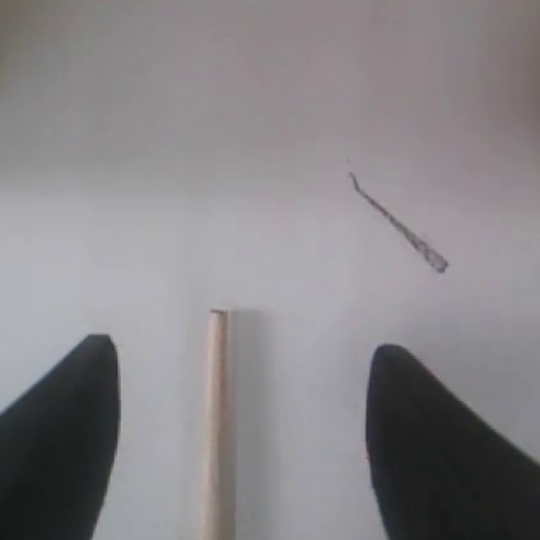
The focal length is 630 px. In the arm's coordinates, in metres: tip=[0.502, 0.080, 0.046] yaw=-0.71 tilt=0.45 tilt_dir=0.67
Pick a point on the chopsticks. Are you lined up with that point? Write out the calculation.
Chopsticks: at (215, 433)
Where the gripper would land: (232, 384)
Offset right in the picture ≈ -0.004 m
Offset up in the picture ≈ -0.012 m
Picture right, in the arm's axes = (cos(yaw), sin(yaw)) = (cos(-0.71), sin(-0.71)) = (0.758, -0.652)
Picture up, in the arm's axes = (-sin(yaw), cos(yaw)) = (0.652, 0.758)
Move = offset right * picture right + offset up * picture up = -0.004 * (0.758, -0.652) + (-0.012) * (0.652, 0.758) = (-0.011, -0.006) m
Goal = tip + move = (0.502, 0.080) + (-0.011, -0.006) = (0.491, 0.074) m
Length of the move = sqrt((-0.011)^2 + (-0.006)^2) = 0.013 m
Lined up (within 0.02 m)? 0.013 < 0.02, so yes
